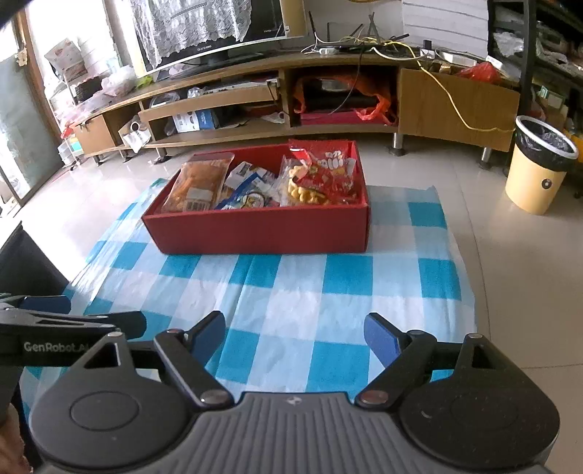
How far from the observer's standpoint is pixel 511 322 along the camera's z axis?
0.470m

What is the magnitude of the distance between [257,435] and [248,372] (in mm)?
218

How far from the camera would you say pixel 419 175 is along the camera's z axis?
0.860 meters

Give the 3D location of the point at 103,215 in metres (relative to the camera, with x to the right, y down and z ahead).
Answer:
(-0.875, -0.179, 1.023)

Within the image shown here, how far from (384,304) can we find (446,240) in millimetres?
134

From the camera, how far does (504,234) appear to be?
636 mm

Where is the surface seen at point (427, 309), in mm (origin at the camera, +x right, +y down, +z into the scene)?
(143, 59, 260)

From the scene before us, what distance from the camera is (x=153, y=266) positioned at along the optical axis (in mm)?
351

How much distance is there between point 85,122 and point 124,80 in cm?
37.9

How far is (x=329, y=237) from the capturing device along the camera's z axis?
30.6 centimetres

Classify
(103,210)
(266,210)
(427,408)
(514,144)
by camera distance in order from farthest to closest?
(103,210)
(514,144)
(266,210)
(427,408)

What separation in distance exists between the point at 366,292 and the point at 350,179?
0.436 feet

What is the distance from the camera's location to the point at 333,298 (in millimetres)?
288

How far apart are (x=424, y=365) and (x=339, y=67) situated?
1.011 meters

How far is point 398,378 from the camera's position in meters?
0.063

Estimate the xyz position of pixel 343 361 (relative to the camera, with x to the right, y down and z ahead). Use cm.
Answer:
(4.7, 10.1, 24.1)

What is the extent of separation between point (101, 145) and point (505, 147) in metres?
2.059

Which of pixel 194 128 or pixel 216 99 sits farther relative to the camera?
pixel 194 128

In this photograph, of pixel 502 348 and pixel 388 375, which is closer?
pixel 388 375

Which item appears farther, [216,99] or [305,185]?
[216,99]

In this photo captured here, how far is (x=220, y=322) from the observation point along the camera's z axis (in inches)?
4.89

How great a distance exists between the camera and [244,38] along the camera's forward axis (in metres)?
0.848

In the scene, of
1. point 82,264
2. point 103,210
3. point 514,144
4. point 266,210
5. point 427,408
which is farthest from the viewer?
point 103,210
